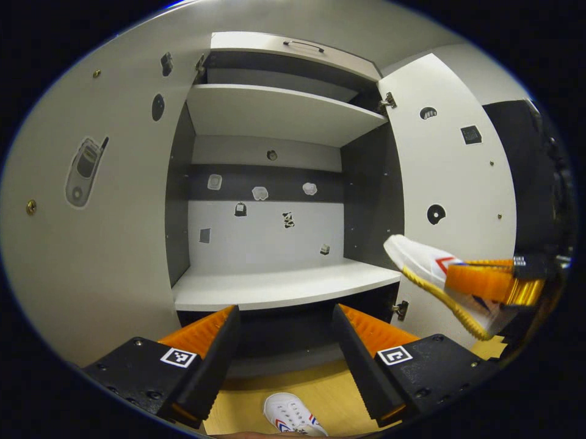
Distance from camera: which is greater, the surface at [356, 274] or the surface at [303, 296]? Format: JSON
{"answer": "surface at [356, 274]"}
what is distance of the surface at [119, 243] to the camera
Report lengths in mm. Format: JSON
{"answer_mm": 115}
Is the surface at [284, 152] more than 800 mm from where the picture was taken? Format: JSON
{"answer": false}
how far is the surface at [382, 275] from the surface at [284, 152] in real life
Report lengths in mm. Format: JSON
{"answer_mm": 488}
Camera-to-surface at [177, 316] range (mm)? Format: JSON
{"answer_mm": 234}
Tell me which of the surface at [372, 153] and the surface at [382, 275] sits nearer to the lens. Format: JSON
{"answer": "surface at [382, 275]"}
